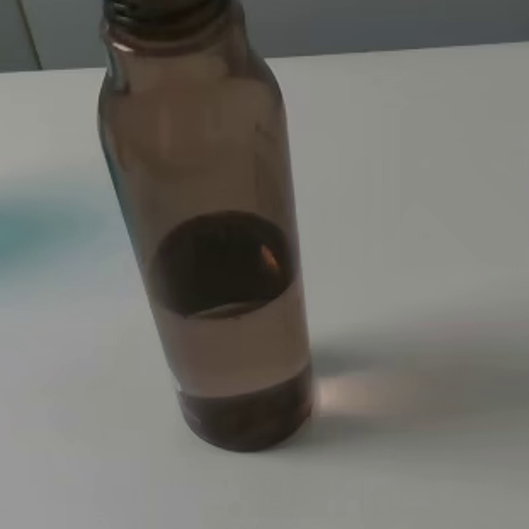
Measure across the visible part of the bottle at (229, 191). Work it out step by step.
Actual size ≈ 6.0 cm
Endpoints: (120, 202), (291, 185)
Apparent size = √((291 - 120)² + (202 - 185)²) = 172 px
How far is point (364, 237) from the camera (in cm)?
54.2
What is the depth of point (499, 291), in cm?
51.0
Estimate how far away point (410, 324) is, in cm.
49.8
